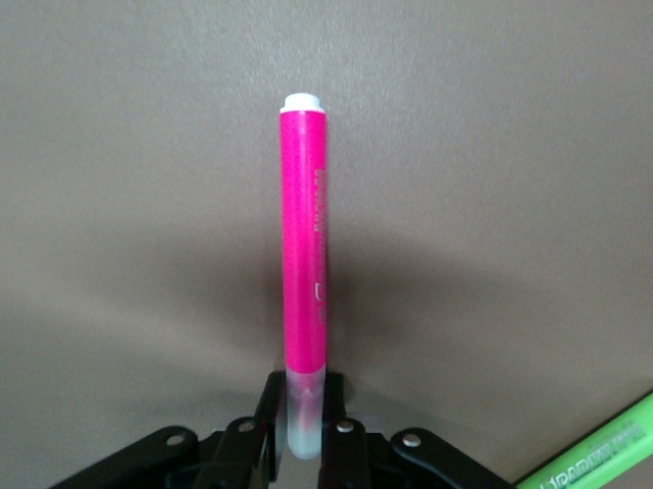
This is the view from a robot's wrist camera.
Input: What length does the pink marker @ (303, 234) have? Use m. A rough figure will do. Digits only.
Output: 0.13
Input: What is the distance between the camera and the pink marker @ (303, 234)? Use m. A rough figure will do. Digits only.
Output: 0.13
